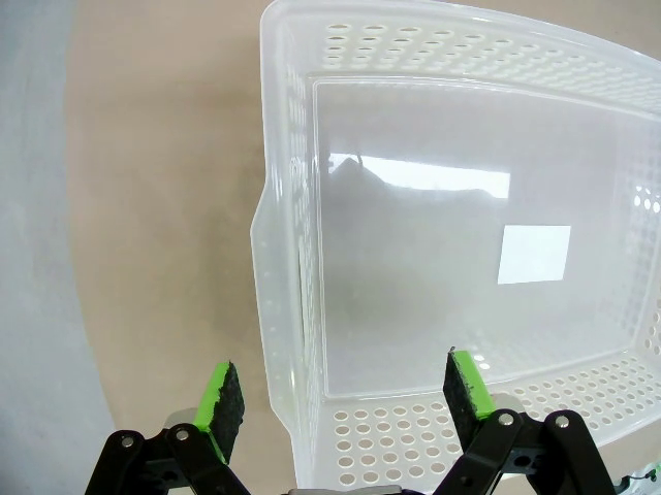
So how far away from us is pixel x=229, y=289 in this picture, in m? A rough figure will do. Around 0.20 m.
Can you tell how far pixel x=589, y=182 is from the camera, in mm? Around 202 mm.
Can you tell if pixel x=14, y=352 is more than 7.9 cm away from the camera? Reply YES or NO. YES.
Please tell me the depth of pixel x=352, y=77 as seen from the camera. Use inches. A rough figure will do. Around 7 in.
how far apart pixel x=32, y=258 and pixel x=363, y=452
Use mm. Around 222 mm.
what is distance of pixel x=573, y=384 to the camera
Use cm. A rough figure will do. Around 22 cm.
